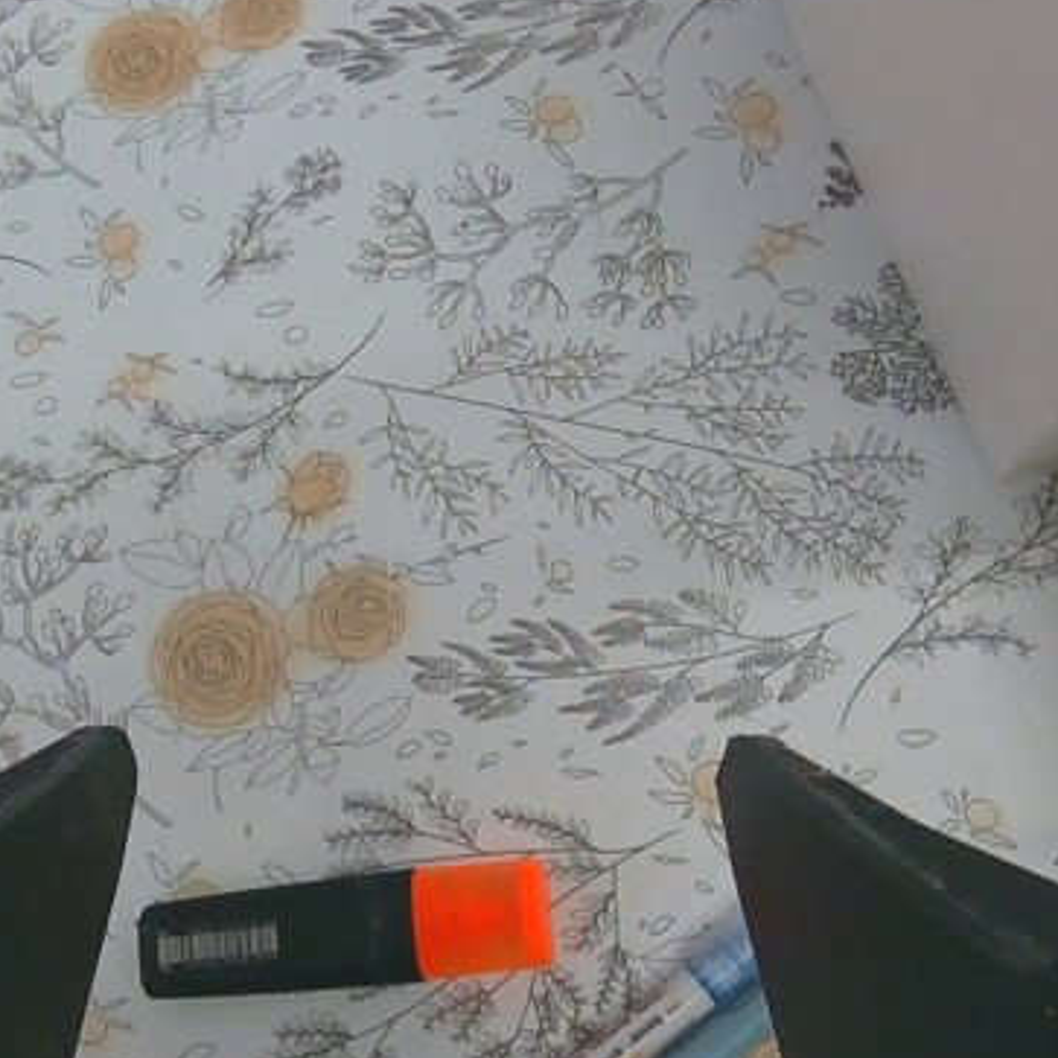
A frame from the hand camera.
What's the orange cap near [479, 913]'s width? 0.032m
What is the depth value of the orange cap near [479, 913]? 0.274m
